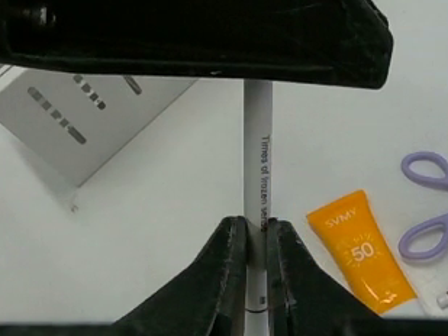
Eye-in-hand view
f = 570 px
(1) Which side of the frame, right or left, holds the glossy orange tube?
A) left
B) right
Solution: B
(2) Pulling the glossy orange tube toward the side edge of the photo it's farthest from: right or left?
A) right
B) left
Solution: B
